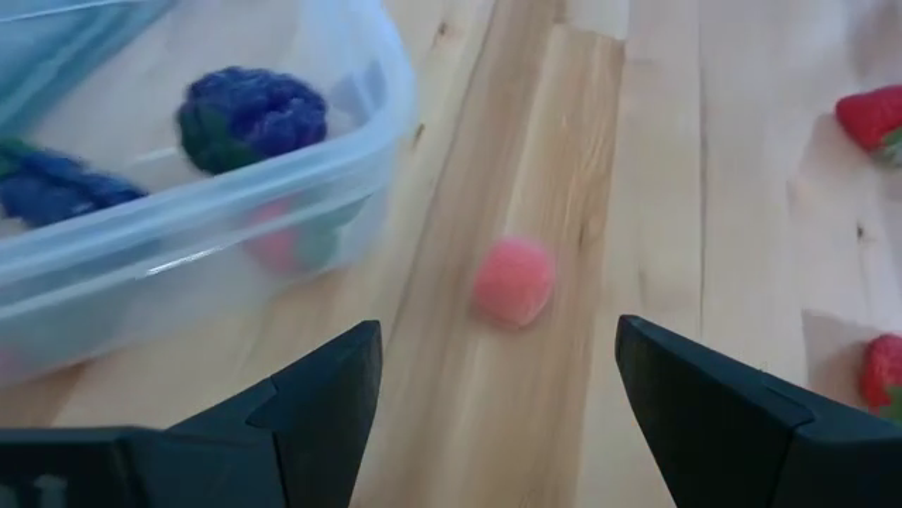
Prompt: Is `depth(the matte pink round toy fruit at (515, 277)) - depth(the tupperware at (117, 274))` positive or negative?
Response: positive

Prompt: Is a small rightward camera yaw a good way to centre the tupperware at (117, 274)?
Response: no

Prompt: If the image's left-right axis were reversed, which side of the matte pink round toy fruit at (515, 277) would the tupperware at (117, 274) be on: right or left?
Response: right

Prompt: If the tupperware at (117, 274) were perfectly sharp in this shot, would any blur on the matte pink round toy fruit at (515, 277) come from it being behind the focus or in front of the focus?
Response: behind the focus

